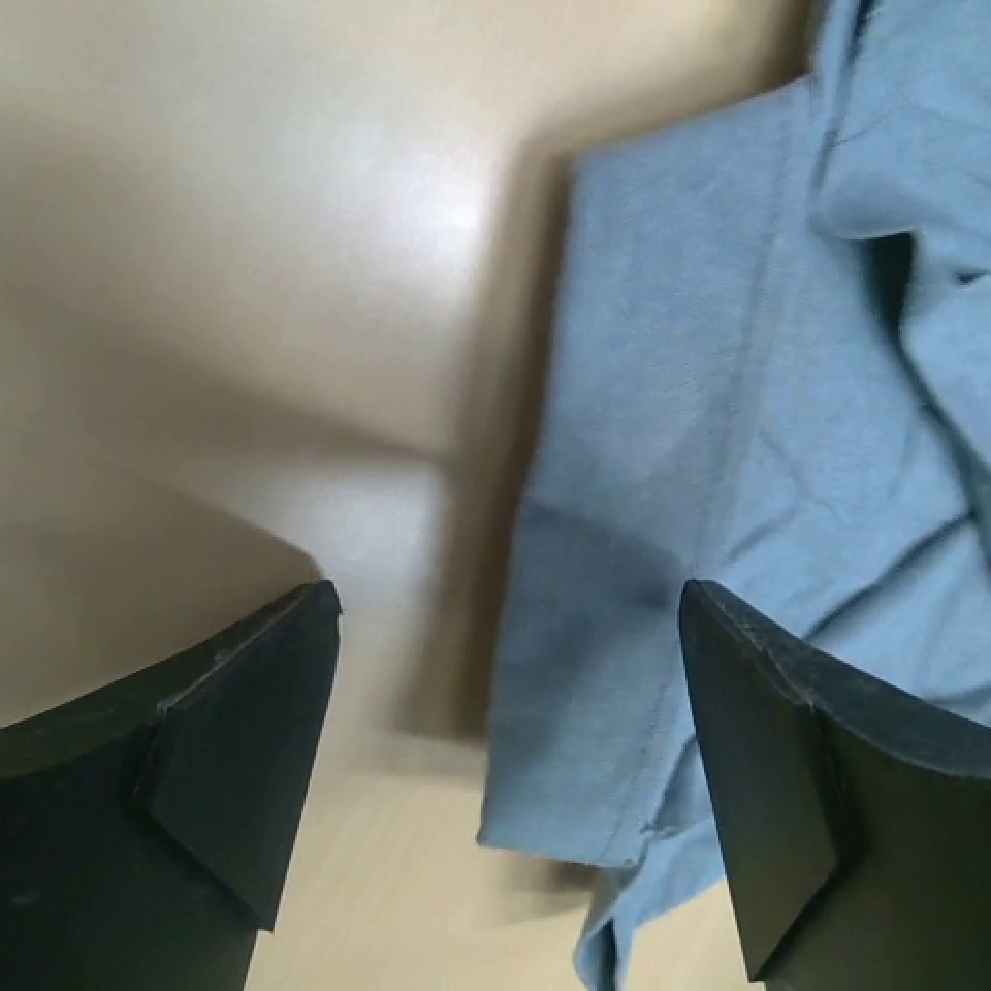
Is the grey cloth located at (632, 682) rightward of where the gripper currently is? Yep.
